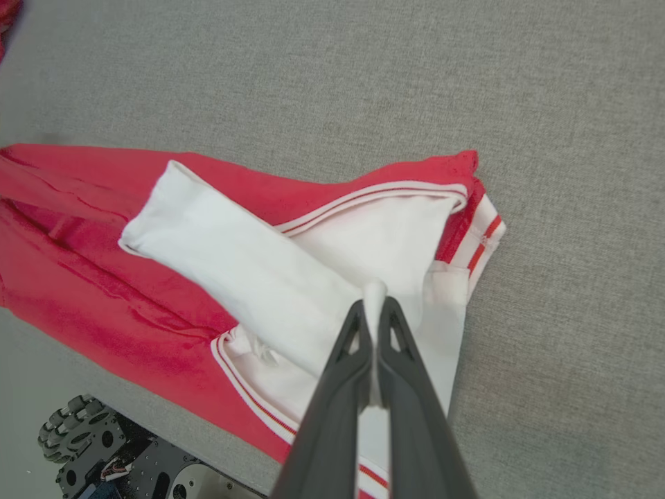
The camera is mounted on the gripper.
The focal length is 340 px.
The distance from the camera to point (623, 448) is 13.1 centimeters.
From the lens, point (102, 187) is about 25.2 centimeters away.
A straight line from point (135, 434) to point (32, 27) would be 42.6 centimeters long.
